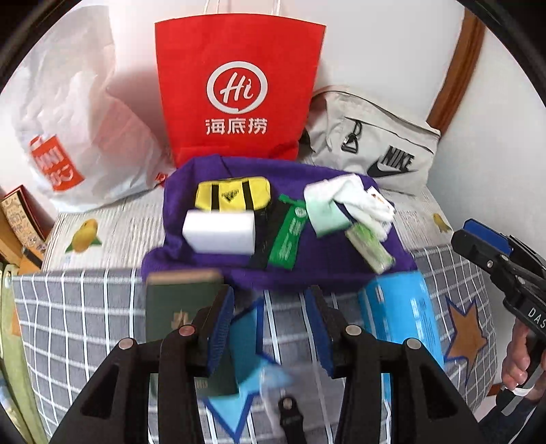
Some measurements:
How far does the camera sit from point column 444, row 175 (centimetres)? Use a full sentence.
Looking through the camera, point column 444, row 175 is about 48.1 cm away.

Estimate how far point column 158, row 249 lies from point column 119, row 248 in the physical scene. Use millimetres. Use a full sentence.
As the crow flies, point column 119, row 248 to point column 158, row 249 is 102 mm.

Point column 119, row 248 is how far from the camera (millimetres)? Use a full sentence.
The estimated depth of point column 119, row 248 from the camera is 249 mm.

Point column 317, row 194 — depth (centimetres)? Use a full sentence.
Point column 317, row 194 has a depth from the camera of 30.5 cm.

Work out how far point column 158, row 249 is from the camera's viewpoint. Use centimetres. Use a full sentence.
Along the camera's viewing axis, point column 158, row 249 is 21.1 cm out.

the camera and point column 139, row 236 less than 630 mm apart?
Yes

